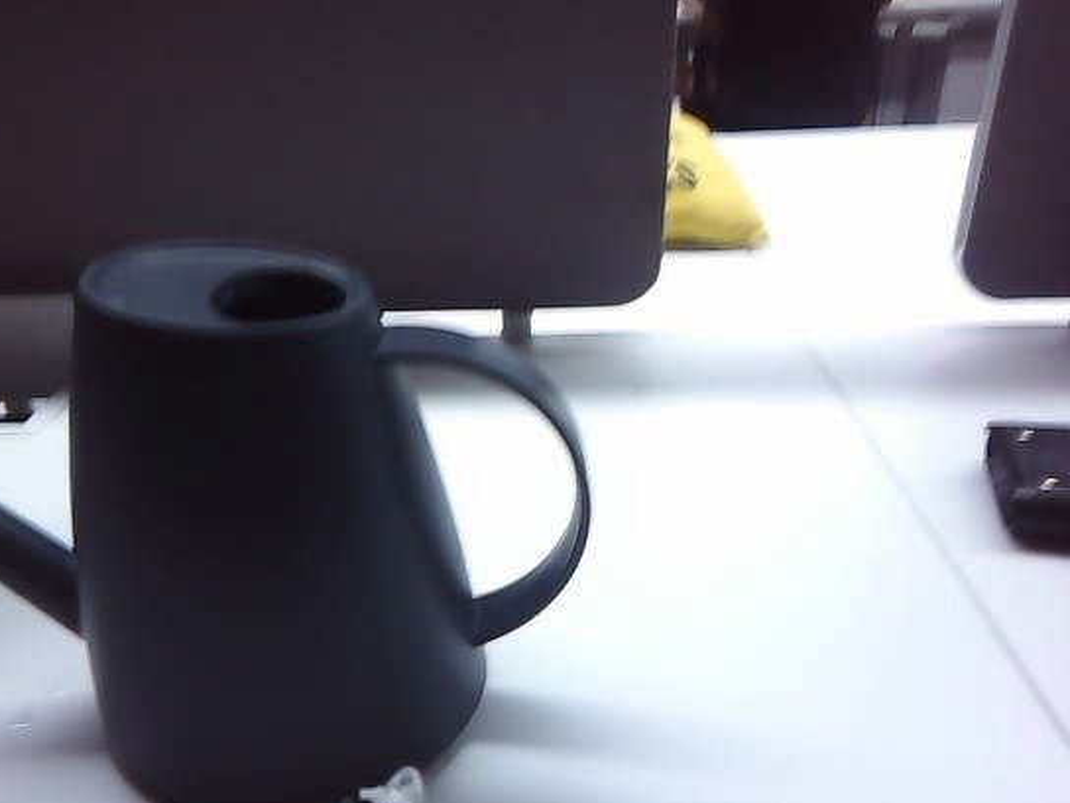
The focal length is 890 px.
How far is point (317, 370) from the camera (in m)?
0.248
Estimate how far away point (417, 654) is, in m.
0.296
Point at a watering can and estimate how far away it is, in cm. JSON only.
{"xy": [254, 552], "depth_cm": 26.1}
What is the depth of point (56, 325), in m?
0.674
